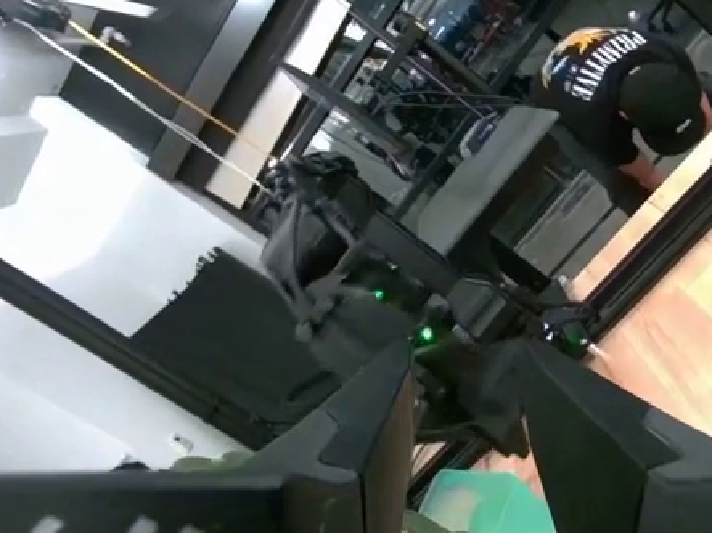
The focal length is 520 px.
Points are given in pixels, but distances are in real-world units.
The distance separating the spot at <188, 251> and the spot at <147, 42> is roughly 1.42 m.
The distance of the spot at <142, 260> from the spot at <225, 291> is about 0.61 m.
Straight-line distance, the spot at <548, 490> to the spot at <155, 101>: 4.13 m.
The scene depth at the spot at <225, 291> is 3.75 m.
